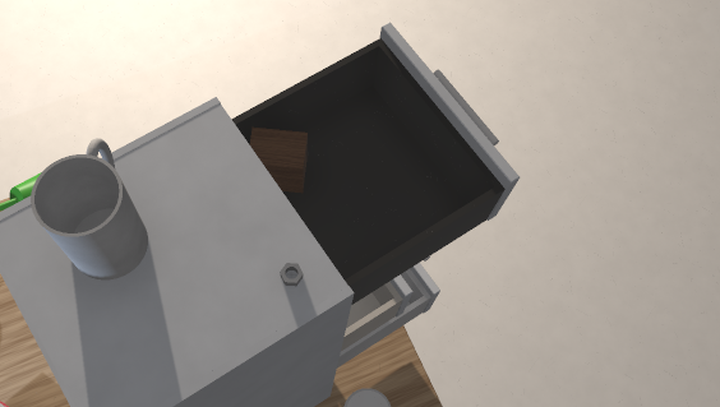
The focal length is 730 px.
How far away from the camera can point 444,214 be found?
2.796 feet

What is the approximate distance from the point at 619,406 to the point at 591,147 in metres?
0.832

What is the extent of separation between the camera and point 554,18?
2.650 m

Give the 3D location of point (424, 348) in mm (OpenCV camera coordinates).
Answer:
(187, 423, 2119)

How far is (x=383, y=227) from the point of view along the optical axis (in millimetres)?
840

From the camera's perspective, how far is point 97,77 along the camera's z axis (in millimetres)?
2417

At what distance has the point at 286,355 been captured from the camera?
29.07 inches

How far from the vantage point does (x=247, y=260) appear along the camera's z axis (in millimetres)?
695

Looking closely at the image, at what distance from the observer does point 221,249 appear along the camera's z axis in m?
0.698

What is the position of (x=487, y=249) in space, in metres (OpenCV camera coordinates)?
(0.387, 0.142, 2.264)

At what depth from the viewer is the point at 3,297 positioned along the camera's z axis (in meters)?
1.232

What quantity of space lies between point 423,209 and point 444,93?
13.6 centimetres

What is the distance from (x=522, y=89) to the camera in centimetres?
251.6

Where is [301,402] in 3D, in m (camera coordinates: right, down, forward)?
(-0.087, 0.298, 1.076)
